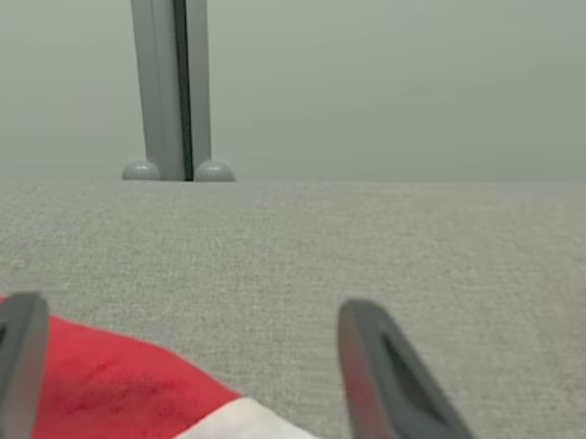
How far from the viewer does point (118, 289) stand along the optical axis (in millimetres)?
301

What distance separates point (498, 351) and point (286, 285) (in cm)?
8.6

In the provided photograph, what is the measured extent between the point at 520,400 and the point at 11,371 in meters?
0.205

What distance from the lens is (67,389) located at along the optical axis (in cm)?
18.2

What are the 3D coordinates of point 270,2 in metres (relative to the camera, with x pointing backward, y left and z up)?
(-0.636, 0.021, 0.182)

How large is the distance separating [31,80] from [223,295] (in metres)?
0.453

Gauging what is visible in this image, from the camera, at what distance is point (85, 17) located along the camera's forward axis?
2.096 ft

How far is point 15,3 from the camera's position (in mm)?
633

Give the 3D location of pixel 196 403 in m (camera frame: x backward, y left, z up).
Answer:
(-0.186, 0.025, -0.047)

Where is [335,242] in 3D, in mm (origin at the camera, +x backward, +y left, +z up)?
(-348, -19, -11)

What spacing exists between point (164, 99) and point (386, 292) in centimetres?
42.9

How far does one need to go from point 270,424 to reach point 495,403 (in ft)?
0.314

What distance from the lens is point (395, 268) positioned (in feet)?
1.068

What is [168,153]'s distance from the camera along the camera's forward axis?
0.708m

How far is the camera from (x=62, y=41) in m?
0.649

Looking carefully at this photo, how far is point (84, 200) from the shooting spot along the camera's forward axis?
386 mm

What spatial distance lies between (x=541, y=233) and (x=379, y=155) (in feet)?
1.132

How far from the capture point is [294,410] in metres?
0.241
